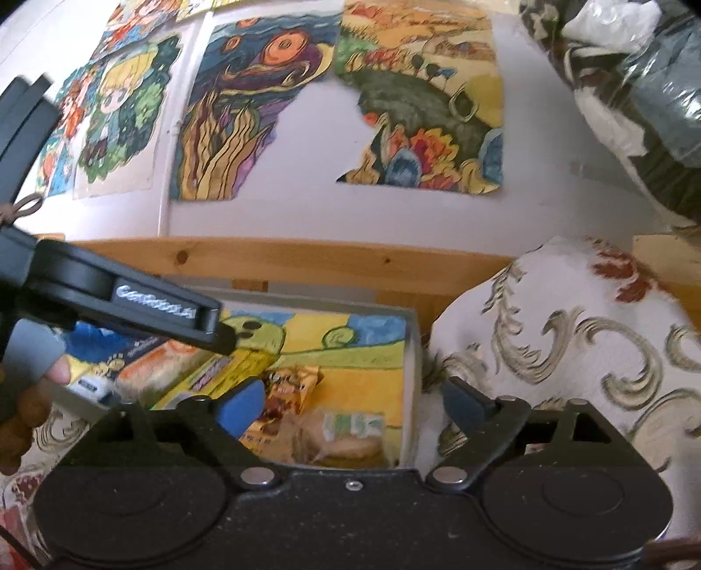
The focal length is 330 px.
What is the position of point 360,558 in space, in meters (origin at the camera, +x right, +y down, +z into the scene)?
(0.001, 0.037, 0.037)

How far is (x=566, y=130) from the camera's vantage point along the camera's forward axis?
39.0 cm

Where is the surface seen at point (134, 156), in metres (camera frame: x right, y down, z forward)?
(-0.411, -0.271, 0.465)

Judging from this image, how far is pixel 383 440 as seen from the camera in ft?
0.558

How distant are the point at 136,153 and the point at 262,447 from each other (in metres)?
0.584

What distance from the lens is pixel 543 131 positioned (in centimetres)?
39.6

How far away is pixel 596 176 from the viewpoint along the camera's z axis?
39.4 cm

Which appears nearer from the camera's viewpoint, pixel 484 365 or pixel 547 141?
pixel 484 365

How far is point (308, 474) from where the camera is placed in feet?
0.187

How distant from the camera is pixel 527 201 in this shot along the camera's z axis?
0.417 m

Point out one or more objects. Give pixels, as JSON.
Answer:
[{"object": "clear-wrapped pale pastry", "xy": [342, 439]}]

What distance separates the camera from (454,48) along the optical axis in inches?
15.32

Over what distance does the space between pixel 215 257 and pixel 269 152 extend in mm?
179

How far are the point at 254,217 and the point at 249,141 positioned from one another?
0.407 feet

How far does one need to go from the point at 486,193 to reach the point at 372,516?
0.461 metres

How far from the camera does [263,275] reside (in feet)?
1.327

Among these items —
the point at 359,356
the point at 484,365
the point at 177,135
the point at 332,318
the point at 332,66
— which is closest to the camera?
the point at 484,365

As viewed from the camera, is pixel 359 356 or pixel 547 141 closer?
pixel 359 356
